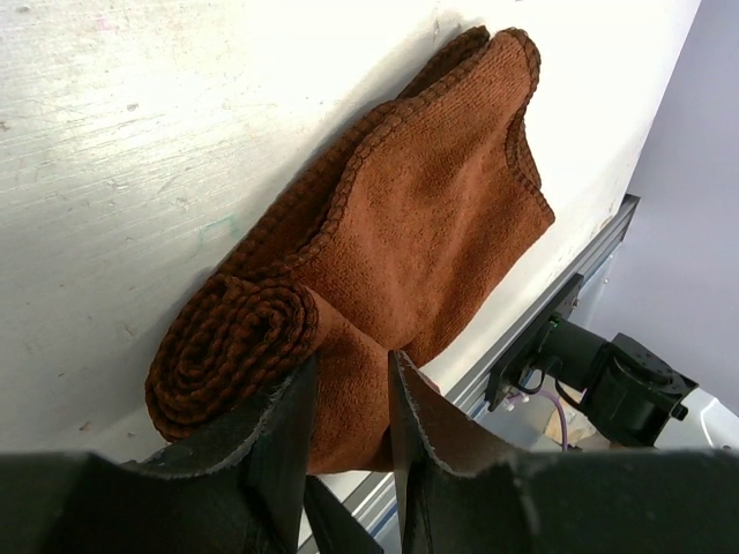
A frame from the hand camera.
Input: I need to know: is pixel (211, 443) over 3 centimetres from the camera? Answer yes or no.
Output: Yes.
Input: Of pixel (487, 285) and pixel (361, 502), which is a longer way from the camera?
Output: Between pixel (361, 502) and pixel (487, 285), the one that lies farther from the camera is pixel (361, 502).
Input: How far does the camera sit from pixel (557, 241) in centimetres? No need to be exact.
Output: Pixel (557, 241) has a depth from the camera of 42 centimetres.
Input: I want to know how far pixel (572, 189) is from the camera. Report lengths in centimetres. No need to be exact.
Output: Measured from the camera, pixel (572, 189) is 39 centimetres away.
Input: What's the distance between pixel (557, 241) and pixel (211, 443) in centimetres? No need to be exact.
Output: From pixel (557, 241) to pixel (211, 443) it is 40 centimetres.
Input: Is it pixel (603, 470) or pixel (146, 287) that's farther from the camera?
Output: Of pixel (603, 470) and pixel (146, 287), the more distant from the viewpoint is pixel (146, 287).
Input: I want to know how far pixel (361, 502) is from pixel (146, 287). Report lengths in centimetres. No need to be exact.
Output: Between pixel (361, 502) and pixel (146, 287), the distance is 25 centimetres.
